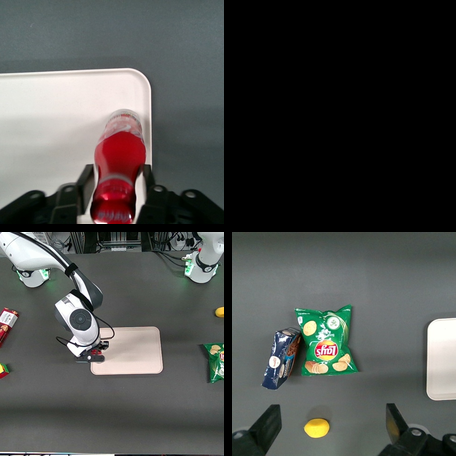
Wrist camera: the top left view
(1) The tray at (46, 121) is less than 10 centimeters from camera, true?
1. Yes
2. No
Solution: 2. No
(2) Between the bottle at (119, 149) and the surface at (28, 153), which is nearer the lens?
1. the surface at (28, 153)
2. the bottle at (119, 149)
Solution: 2. the bottle at (119, 149)
(3) How far off is the surface at (219, 45) from whoever took this picture?
1. 37 centimeters
2. 25 centimeters
Solution: 2. 25 centimeters
(4) In this picture, how far from the camera is the surface at (207, 214)?
1. 5 centimeters
2. 8 centimeters
3. 3 centimeters
4. 12 centimeters
Solution: 2. 8 centimeters
(5) From the viewpoint of this shot, is the surface at (60, 106) under 20 centimeters away?
1. No
2. Yes
Solution: 1. No
(6) Estimate, in the real 3D scene, the distance from the tray at (46, 121) to the bottle at (119, 149).
1. 18 centimeters
2. 5 centimeters
3. 33 centimeters
4. 10 centimeters
Solution: 1. 18 centimeters
(7) What's the z-distance of the surface at (137, 131) from the camera?
1. 11 centimeters
2. 19 centimeters
3. 6 centimeters
Solution: 2. 19 centimeters
